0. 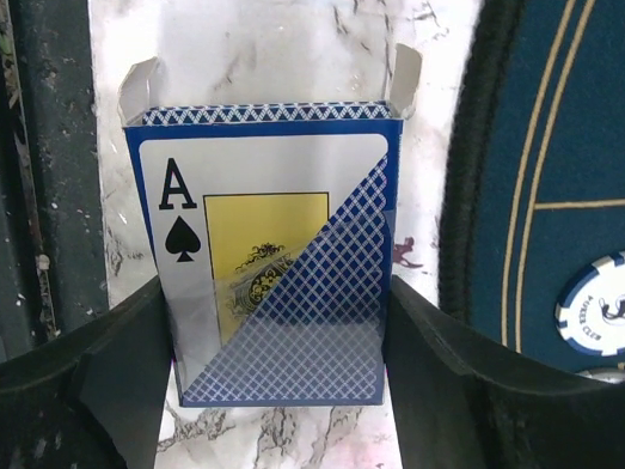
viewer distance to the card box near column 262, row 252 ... 5 inches.
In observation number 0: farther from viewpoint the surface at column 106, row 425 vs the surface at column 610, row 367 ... The surface at column 610, row 367.
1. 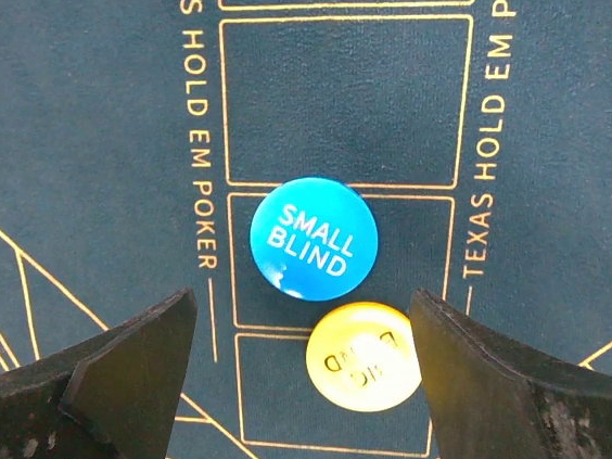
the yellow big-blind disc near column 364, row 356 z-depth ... 7 inches.
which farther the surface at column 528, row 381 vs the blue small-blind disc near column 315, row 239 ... The blue small-blind disc near column 315, row 239.
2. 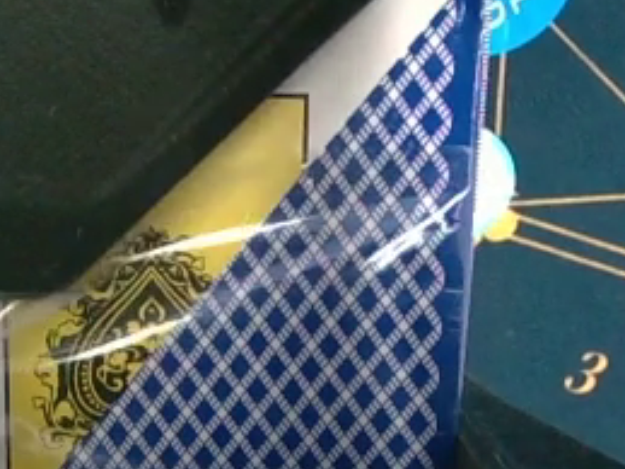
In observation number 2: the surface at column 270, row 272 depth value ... 4 inches.
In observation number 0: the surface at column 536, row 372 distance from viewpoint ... 3 inches.
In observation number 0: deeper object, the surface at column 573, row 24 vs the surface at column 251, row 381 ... The surface at column 251, row 381.
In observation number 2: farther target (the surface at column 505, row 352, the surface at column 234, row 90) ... The surface at column 505, row 352.
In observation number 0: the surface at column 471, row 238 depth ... 6 inches.
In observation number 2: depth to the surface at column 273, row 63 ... 3 inches.
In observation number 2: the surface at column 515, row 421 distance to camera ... 4 inches.
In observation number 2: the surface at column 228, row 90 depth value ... 3 inches.
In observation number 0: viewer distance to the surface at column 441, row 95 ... 5 inches.
